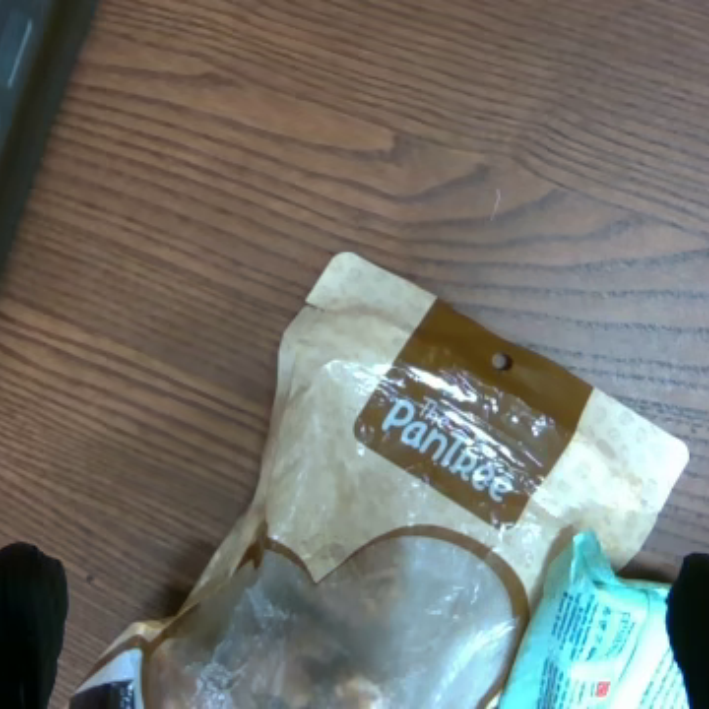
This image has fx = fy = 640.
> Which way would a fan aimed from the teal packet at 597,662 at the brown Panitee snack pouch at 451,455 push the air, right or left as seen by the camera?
left
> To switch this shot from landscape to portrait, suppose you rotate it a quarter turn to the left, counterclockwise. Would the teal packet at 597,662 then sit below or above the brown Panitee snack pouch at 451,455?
above
